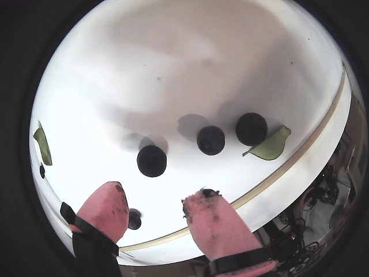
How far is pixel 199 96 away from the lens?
5.37 inches
